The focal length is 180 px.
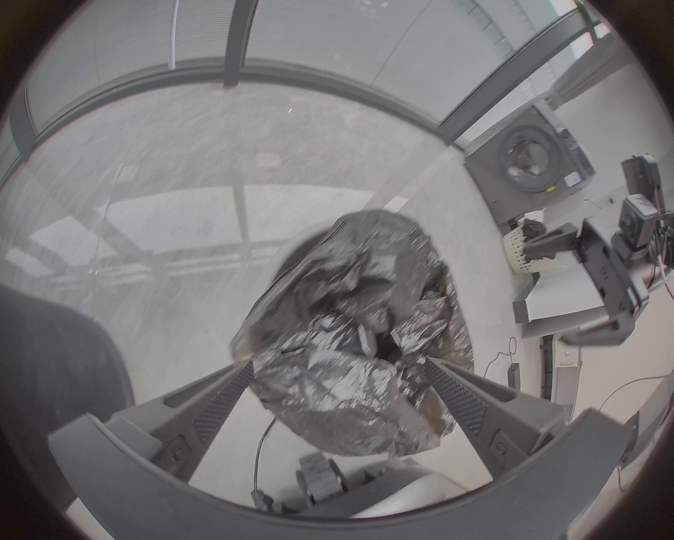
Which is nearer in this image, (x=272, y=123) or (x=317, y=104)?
(x=272, y=123)

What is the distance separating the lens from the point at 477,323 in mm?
625

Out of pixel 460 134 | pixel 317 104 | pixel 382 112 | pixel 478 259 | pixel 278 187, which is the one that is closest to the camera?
pixel 278 187

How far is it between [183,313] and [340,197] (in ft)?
1.602

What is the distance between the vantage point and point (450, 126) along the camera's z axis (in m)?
1.017

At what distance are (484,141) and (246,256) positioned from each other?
185.8cm

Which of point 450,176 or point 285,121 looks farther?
point 450,176

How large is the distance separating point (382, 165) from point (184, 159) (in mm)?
679

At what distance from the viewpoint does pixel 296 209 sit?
44.7 cm

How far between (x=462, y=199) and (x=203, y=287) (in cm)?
124.8

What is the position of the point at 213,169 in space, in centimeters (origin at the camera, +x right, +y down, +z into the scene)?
(-32.2, -26.7, 38.6)

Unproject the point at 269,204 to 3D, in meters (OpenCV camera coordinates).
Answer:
(-0.165, -0.165, 0.422)

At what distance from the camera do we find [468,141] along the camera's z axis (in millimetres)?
1149

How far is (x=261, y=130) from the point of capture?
483 millimetres

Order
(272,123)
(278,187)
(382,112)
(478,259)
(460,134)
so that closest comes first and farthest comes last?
(278,187) → (272,123) → (478,259) → (382,112) → (460,134)

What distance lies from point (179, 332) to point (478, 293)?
3.343 ft

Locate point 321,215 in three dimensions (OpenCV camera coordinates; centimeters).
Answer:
(-3.9, -14.8, 47.1)

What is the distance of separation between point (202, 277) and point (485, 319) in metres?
1.024

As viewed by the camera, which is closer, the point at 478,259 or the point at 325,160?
the point at 325,160

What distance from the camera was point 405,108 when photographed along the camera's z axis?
934 mm

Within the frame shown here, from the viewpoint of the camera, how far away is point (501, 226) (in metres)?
1.042

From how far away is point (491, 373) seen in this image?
0.609 metres

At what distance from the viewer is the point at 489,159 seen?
3.093ft
